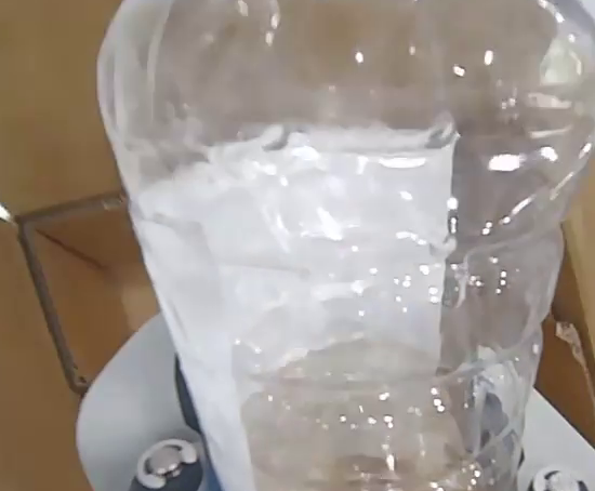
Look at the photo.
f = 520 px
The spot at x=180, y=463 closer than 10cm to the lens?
yes
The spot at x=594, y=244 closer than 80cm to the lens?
yes
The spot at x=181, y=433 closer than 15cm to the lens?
yes
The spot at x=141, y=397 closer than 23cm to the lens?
yes
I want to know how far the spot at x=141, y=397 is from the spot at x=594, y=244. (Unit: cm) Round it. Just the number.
30
